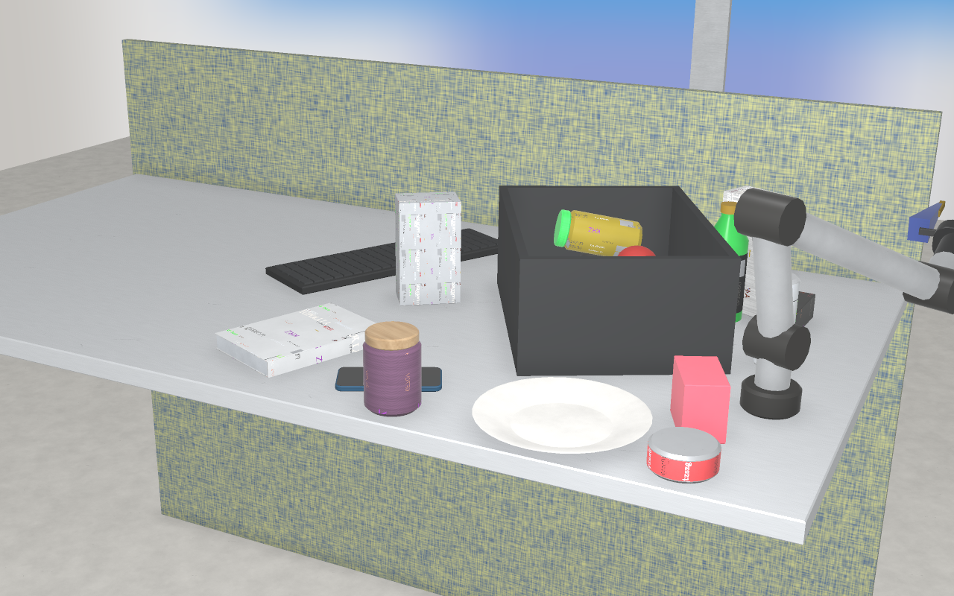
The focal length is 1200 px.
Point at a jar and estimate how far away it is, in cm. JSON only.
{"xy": [595, 233], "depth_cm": 184.4}
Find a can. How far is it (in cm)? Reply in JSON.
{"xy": [683, 454], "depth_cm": 136.7}
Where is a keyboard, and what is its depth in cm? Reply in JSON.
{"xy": [364, 264], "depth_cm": 207.1}
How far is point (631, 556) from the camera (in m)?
2.456
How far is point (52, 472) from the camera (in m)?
3.230
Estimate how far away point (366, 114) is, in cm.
242.0
